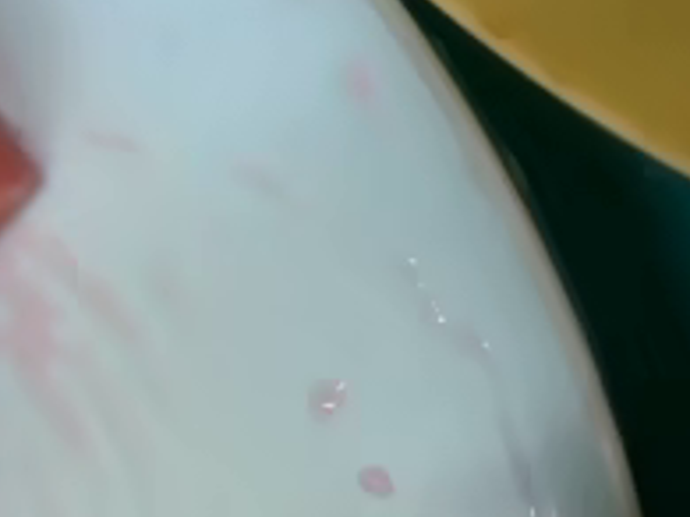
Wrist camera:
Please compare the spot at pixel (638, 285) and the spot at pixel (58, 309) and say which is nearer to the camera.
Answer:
the spot at pixel (638, 285)
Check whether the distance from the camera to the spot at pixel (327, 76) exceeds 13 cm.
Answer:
nope
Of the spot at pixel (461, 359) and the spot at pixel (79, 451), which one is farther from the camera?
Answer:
the spot at pixel (79, 451)
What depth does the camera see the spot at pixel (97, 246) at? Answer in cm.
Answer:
11.9 cm
